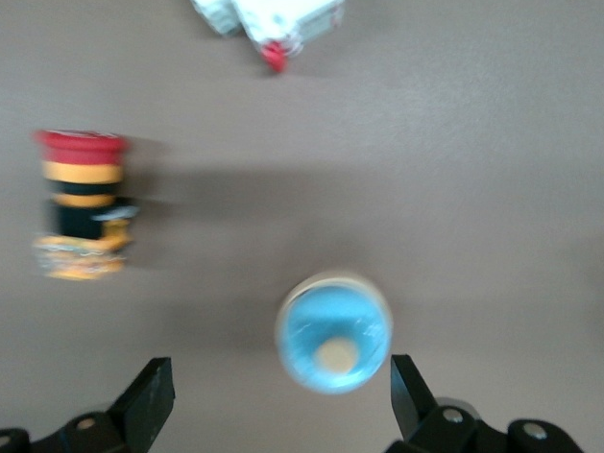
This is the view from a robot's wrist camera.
Question: Along the viewing direction, how far away is the spot at (57, 137)? Reply in plain English.
Answer: The depth of the spot at (57, 137) is 7.1 in.

Question: Along the viewing direction, how far away is the spot at (220, 105)? Reply in plain English.
Answer: The depth of the spot at (220, 105) is 8.1 in.

Question: Along the viewing direction, how far away is the spot at (335, 152)? Reply in plain English.
Answer: The depth of the spot at (335, 152) is 8.2 in.

Question: Along the viewing direction, how far away is the spot at (354, 352)? Reply in plain English.
Answer: The depth of the spot at (354, 352) is 7.5 in.

Question: Along the viewing direction, how far away is the spot at (490, 33)? Reply in plain English.
Answer: The depth of the spot at (490, 33) is 7.5 in.

Question: Along the viewing direction, how far away is the spot at (548, 373)? Reply in plain English.
Answer: The depth of the spot at (548, 373) is 9.0 in.

Question: Give me the depth of the spot at (444, 337). Reply in plain English.
Answer: The depth of the spot at (444, 337) is 8.9 in.

Question: How far apart, point to point, are the spot at (354, 352) and the spot at (220, 105)? Reply in plain English.
Answer: In the real scene, the spot at (354, 352) and the spot at (220, 105) are separated by 5.9 in, point to point.

